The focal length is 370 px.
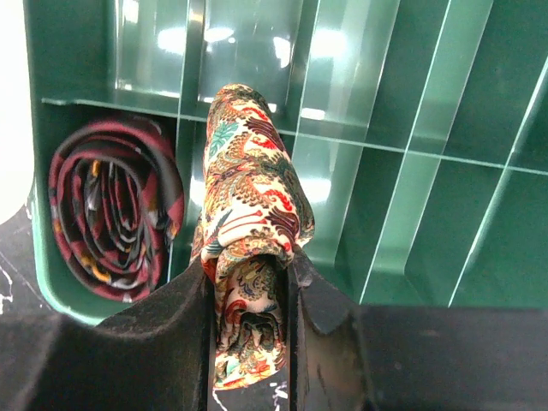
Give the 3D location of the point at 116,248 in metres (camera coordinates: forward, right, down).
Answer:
(0.224, -0.095, 0.026)

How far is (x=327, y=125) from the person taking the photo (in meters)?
0.243

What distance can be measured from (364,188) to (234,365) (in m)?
0.172

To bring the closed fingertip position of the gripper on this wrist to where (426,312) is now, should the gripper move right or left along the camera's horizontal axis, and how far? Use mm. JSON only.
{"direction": "right", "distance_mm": 22}

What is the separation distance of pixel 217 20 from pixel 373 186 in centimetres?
14.0

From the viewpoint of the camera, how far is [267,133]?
5.11 inches

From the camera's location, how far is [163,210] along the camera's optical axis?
0.182 metres

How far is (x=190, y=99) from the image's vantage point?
0.209 m

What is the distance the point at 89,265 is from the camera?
20.8cm

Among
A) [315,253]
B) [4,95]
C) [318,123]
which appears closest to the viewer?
[4,95]

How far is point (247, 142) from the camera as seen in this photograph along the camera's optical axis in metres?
0.122

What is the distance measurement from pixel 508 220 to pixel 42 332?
30.4 centimetres

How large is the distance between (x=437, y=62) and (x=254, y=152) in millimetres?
185

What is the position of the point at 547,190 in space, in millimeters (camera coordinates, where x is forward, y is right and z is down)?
(239, 178, -10)

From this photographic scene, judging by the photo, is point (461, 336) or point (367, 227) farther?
point (367, 227)

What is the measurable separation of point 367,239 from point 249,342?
0.147m

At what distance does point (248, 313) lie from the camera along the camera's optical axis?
0.340ft

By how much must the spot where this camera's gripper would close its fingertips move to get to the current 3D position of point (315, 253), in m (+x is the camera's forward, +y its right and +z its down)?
(0.142, 0.040, 0.019)

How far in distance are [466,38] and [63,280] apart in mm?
284

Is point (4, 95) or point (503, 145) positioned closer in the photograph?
point (4, 95)

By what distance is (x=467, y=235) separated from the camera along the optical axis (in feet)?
0.750

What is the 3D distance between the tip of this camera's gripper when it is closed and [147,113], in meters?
0.095

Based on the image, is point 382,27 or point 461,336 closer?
point 461,336

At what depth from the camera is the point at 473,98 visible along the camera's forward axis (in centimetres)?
23.9

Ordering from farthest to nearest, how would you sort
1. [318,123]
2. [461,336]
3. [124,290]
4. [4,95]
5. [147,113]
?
[318,123], [124,290], [147,113], [4,95], [461,336]

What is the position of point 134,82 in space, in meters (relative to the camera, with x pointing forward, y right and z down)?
(0.235, -0.088, -0.078)

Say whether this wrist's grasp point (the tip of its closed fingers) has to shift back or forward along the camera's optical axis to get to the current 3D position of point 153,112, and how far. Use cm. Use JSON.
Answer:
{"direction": "forward", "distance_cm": 3.2}
